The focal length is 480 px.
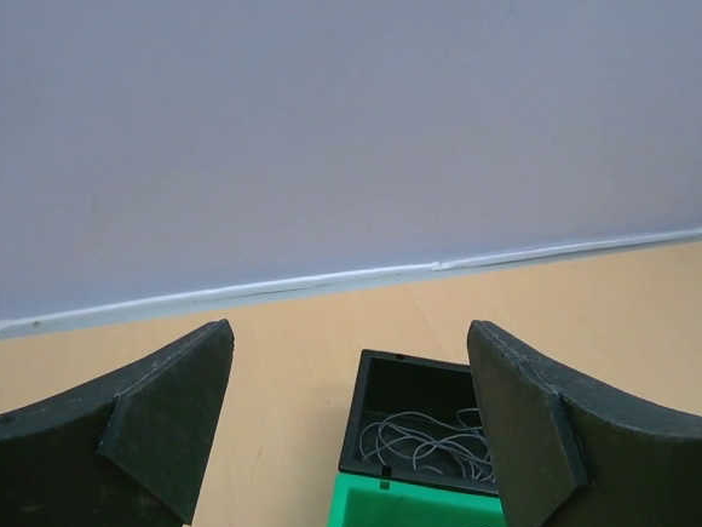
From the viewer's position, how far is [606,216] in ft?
2.349

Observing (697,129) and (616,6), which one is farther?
(697,129)

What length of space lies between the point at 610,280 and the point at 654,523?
2.253ft

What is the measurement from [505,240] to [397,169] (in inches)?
8.84

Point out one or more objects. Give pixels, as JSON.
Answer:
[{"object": "black bin", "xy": [361, 418]}]

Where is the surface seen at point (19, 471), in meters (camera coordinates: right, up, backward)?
(-0.043, -0.027, -0.062)

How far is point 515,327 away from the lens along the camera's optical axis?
570 millimetres

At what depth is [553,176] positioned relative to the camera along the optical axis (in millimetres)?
638

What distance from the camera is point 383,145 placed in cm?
54.1

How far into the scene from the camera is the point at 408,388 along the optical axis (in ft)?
1.411

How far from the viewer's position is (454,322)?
22.51 inches

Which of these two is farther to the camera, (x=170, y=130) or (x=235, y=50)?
(x=170, y=130)

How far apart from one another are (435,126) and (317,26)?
0.173 m

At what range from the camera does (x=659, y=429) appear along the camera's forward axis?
61 mm

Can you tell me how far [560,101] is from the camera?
567 millimetres

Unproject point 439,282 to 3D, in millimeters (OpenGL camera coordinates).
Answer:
(120, -26, -632)

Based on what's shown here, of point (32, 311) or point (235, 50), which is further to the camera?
point (32, 311)

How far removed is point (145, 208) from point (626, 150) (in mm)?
623
